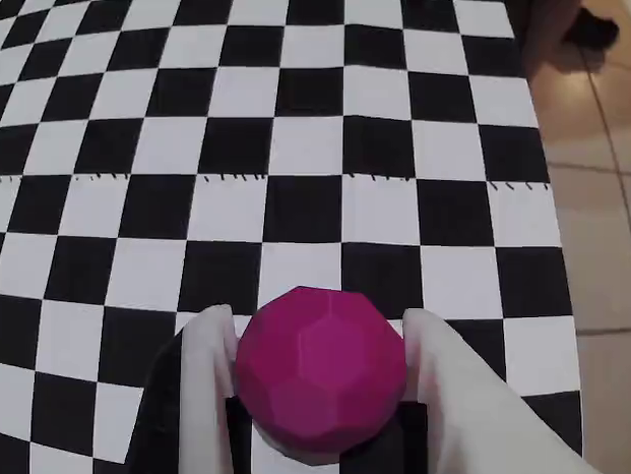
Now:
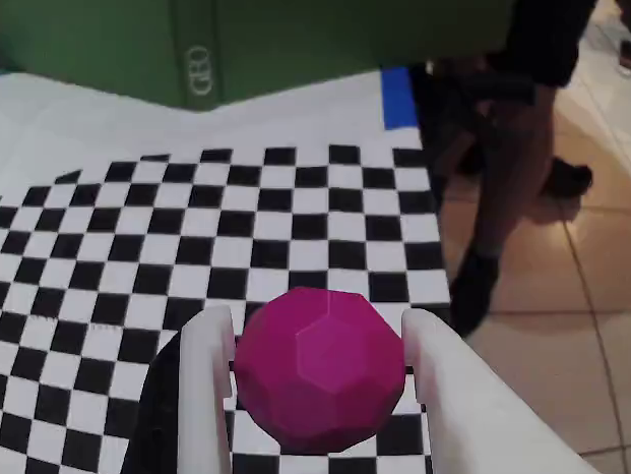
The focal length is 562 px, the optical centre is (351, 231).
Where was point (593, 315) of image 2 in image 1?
[620, 178]
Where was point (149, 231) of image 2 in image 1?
[78, 32]
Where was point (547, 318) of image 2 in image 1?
[571, 172]
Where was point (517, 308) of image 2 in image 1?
hidden
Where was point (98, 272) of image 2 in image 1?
[2, 99]
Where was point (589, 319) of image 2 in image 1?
[617, 184]
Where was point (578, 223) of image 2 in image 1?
[604, 78]
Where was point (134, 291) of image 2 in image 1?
[43, 118]
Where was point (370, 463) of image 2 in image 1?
[414, 415]
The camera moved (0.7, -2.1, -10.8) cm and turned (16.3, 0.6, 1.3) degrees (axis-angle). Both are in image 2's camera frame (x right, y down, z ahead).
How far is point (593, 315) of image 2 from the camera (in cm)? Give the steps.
In image 1: (620, 178)
Lens distortion: too large to triangulate
Depth ≈ 122.4 cm
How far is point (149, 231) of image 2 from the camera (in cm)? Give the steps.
In image 1: (78, 32)
Lens distortion: too large to triangulate
Depth ≈ 29.2 cm
